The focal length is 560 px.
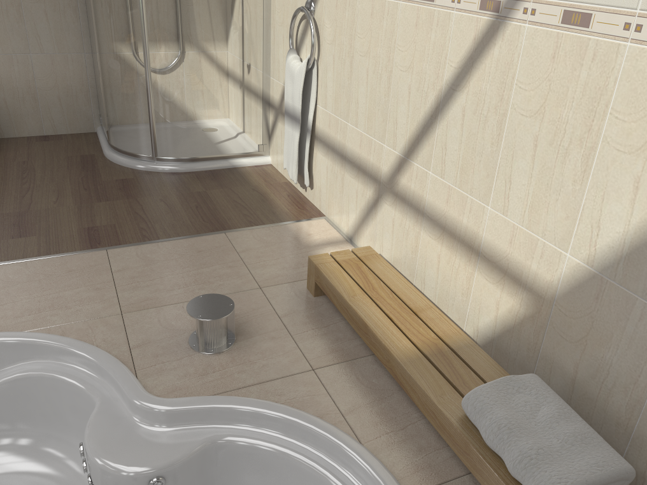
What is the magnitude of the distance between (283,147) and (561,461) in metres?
2.31

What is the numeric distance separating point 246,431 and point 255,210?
54.2 inches

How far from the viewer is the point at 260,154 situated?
3341mm

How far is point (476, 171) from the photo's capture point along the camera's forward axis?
1679 millimetres

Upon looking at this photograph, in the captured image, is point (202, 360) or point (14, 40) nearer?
point (202, 360)

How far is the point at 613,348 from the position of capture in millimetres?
1326

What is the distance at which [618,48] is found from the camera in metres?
1.20

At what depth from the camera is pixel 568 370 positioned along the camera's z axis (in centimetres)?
146

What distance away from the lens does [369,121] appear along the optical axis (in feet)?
7.28

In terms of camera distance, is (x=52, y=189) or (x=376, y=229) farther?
(x=52, y=189)

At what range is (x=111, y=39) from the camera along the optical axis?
2.95 meters

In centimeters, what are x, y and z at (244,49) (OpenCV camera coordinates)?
(-42, -104, 304)

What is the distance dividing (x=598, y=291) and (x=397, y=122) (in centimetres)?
96

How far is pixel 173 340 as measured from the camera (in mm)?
1824

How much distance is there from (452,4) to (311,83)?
105cm

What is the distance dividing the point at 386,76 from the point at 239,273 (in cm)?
93

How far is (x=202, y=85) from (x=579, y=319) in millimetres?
2314

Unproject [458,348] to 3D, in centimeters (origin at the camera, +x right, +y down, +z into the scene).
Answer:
(39, 31, 164)

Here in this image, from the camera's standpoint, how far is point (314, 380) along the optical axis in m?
1.69

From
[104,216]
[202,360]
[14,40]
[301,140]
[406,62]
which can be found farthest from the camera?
[14,40]

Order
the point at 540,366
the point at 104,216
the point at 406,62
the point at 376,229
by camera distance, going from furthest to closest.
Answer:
1. the point at 104,216
2. the point at 376,229
3. the point at 406,62
4. the point at 540,366

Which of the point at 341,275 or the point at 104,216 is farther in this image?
the point at 104,216

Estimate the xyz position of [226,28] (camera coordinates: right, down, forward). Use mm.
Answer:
(-508, -1117, 2950)
